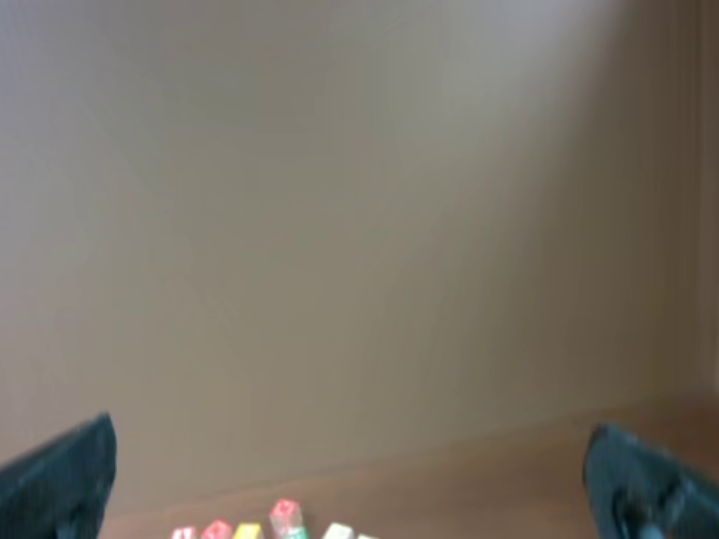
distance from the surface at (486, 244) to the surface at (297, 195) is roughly 26.1 cm
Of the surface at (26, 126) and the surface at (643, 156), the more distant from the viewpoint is the surface at (643, 156).
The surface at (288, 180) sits 60.8 cm from the camera.
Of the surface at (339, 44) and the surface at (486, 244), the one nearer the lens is the surface at (339, 44).
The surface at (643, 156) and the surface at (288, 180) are 46.9 cm apart.
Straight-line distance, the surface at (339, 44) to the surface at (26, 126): 38.1 cm.
